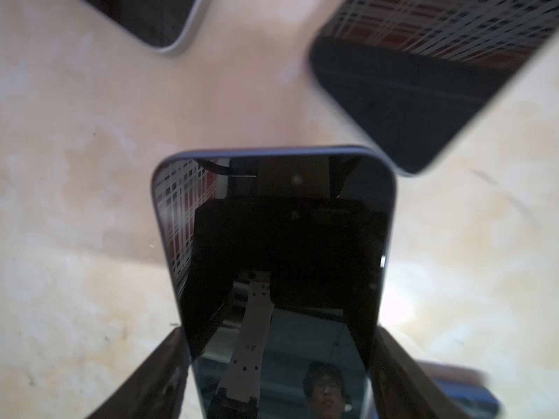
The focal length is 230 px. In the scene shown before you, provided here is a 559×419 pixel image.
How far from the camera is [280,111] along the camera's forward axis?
0.102m

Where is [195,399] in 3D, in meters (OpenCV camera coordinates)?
(-0.050, 0.106, 0.142)

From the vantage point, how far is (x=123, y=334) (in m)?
0.128

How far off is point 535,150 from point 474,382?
13.2cm

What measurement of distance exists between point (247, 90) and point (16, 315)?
15.9 cm

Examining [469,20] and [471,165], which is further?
[471,165]

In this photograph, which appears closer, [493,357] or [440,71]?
[440,71]

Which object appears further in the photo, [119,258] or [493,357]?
[493,357]

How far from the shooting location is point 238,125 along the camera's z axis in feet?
0.337

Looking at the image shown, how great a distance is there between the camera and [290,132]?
0.104 metres

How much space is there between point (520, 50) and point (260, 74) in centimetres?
10.3

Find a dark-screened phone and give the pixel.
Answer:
(273,236)

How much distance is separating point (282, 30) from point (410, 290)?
5.24 inches

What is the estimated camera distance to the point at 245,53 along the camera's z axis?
0.313 ft

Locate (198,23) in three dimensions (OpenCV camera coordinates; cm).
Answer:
(-3.2, -6.8, 9.2)

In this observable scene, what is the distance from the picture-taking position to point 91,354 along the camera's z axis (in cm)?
13.0

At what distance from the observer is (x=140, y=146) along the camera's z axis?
103mm

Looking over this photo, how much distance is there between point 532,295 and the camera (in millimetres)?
133
